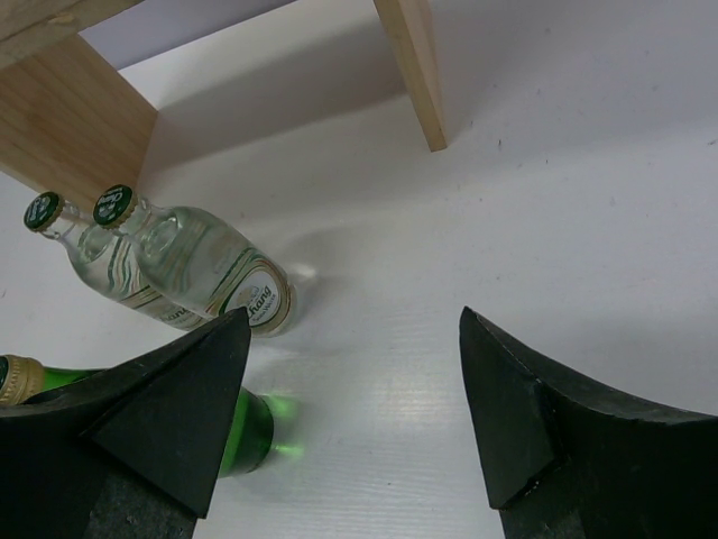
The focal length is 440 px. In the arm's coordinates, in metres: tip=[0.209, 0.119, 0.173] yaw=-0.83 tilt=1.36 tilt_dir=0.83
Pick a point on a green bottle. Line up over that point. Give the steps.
Green bottle: at (26, 378)
Spot straight below the gripper: (461, 405)
Offset right in the image ≈ -0.152 m
Offset up in the image ≈ -0.010 m, ignoring height (the point only appears above the landing spot because of the viewpoint)
Image right, in the arm's axes = (cos(yaw), sin(yaw)) = (cos(-0.83), sin(-0.83)) = (0.675, -0.738)
Image up, in the arm's axes = (-sin(yaw), cos(yaw)) = (0.738, 0.675)
Move = offset right × image right + offset up × image up = -0.152 × (0.675, -0.738) + (-0.010) × (0.738, 0.675) = (-0.110, 0.105) m
New position = tip + move = (0.209, 0.119) + (-0.110, 0.105) = (0.099, 0.224) m
Distance to move = √((-0.110)² + 0.105²) = 0.152 m
Already lined up (within 0.02 m)? 0.152 ≥ 0.02, so no
